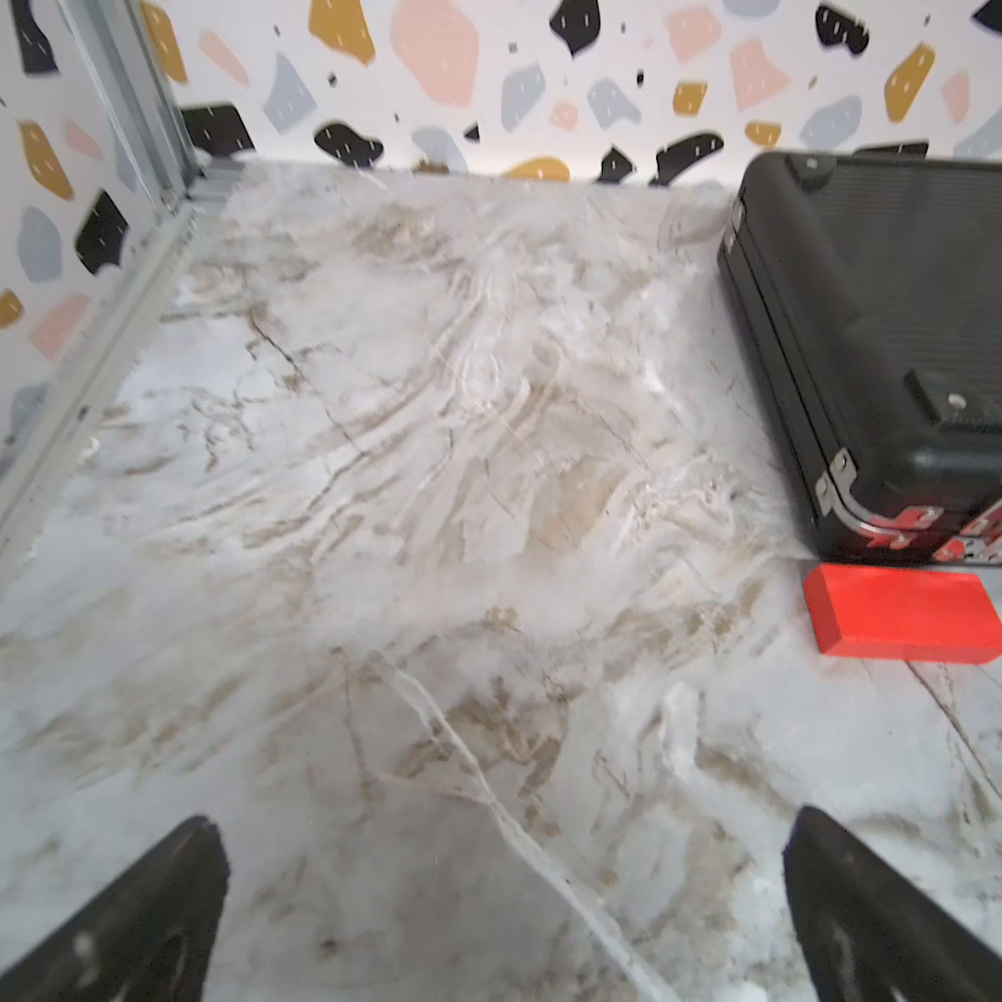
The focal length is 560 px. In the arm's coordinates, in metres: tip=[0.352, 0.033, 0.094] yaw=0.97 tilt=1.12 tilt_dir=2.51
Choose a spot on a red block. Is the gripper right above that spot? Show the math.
Red block: pixel (894, 614)
Where the gripper would land: (491, 898)
Error right in the picture ≈ 0.143 m
Error up in the picture ≈ 0.078 m
Picture right, in the arm's axes = (cos(yaw), sin(yaw)) = (cos(0.97), sin(0.97)) = (0.565, 0.825)
Picture up, in the arm's axes = (-sin(yaw), cos(yaw)) = (-0.825, 0.565)
Move = error right * picture right + error up * picture up = 0.143 * (0.565, 0.825) + 0.078 * (-0.825, 0.565) = (0.016, 0.162) m
New position = tip + move = (0.352, 0.033) + (0.016, 0.162) = (0.368, 0.195) m
Distance to move = sqrt(0.016^2 + 0.162^2) = 0.163 m
Lined up (within 0.02 m)? 0.163 >= 0.02, so no
